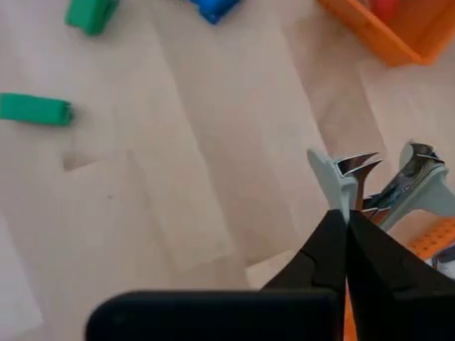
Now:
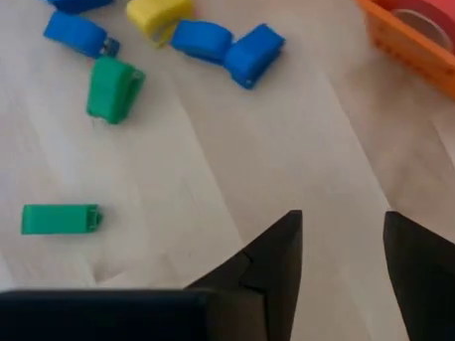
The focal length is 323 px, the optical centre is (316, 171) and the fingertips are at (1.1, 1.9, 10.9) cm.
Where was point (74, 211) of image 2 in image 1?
[49, 105]
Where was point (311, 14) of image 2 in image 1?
out of view
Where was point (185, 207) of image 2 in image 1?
[150, 115]
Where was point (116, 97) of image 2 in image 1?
[95, 12]
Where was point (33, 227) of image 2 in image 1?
[8, 113]
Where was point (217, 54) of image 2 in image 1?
out of view
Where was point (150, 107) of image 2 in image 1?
[124, 27]
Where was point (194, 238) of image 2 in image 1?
[156, 140]
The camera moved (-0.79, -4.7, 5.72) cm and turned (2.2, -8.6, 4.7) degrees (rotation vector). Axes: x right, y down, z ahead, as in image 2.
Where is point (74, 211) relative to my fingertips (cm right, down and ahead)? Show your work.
Match in image 1: (49, 105)
Lens distortion: small
Without the rotation = (49, 105) rotated by (-2.2, 8.6, -4.7) degrees = (120, 142)
Parallax in y = 142 − 211 = -69 px
Pixels from centre = 142 − 171 = -29 px
Depth = (focal length × move down − pixels from centre × move ahead) / parallax = (323 × (-4.7) − (-29) × 5.72) / (-69) = (-1518.1 − (-165.88)) / (-69) = -1352.22 / (-69) = 19.6 cm
Right of the camera ≈ -14.9 cm
Down from the camera ≈ 2.5 cm
Offset = (right, down, depth) − fingertips = (-14.9, 2.5, 19.6) − (1.1, 1.9, 10.9) = (-16.0, 0.6, 8.7) cm
Between the fingers? no
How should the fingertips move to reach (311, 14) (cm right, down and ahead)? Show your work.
Match in image 1: out of view, so can't triangulate
Depth by eye ≈ 21.1 cm
Right of the camera = (x − centre x) × depth / focal length = (311 − 316) × 21.1 / 323 = -0.3 cm
Down from the camera = (y − centre y) × depth / focal length = (14 − 171) × 21.1 / 323 = -10.3 cm
Offset = (right, down, depth) − fingertips = (-0.3, -10.3, 21.1) − (1.1, 1.9, 10.9) = (-1.4, -12.2, 10.2) cm
Between the fingers? no
